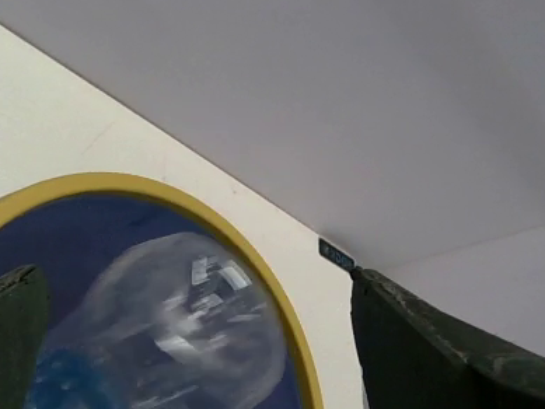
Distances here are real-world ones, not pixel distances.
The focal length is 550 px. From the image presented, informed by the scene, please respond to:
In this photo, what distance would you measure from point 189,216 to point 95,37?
36.1 cm

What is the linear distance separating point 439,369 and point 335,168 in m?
0.690

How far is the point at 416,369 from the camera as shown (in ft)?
0.338

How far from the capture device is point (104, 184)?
25.5 cm

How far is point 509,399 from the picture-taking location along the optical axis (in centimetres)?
7.2

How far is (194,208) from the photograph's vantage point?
301mm

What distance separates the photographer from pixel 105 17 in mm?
556

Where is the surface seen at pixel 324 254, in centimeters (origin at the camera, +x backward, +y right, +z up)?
(-92.6, 8.4, -8.3)

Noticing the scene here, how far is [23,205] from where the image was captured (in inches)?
8.51

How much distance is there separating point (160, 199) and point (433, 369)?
211 millimetres

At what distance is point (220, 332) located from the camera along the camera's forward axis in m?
0.286

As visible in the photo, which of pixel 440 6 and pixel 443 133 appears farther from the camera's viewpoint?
pixel 443 133

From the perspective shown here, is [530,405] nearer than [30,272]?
Yes

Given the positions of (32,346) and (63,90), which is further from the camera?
(63,90)

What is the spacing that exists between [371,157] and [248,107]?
191 millimetres

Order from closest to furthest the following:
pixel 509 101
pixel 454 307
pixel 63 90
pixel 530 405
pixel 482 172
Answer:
pixel 530 405 < pixel 63 90 < pixel 509 101 < pixel 482 172 < pixel 454 307

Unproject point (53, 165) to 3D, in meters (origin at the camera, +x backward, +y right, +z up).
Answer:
(-0.556, -0.229, 0.041)

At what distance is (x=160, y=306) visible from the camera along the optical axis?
0.268 m

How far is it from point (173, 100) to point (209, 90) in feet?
0.159

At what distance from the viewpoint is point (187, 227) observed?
31.0 centimetres

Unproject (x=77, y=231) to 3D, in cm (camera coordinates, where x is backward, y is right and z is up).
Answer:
(-28.8, -10.5, -1.5)

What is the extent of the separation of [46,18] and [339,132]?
369 millimetres

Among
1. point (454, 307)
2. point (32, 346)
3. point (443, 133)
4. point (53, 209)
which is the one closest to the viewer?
point (32, 346)
